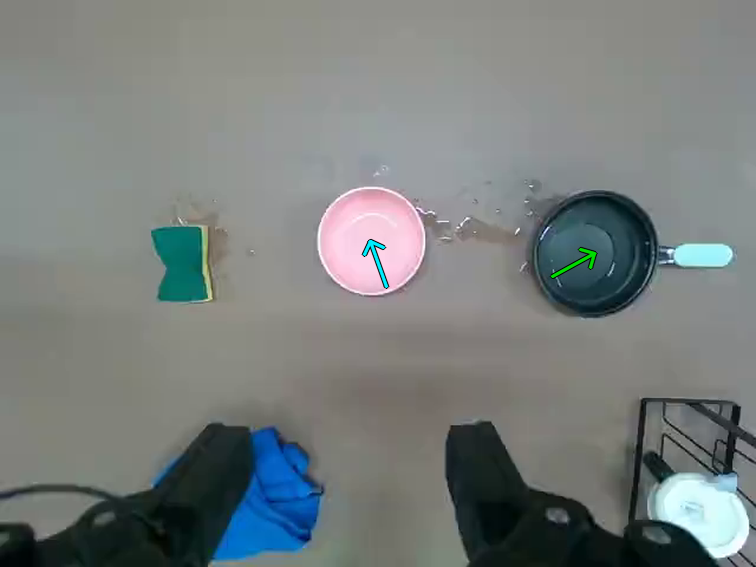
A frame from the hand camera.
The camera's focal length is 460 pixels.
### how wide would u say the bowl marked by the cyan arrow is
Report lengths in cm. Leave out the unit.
13.9

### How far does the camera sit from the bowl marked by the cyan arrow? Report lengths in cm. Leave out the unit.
61.0

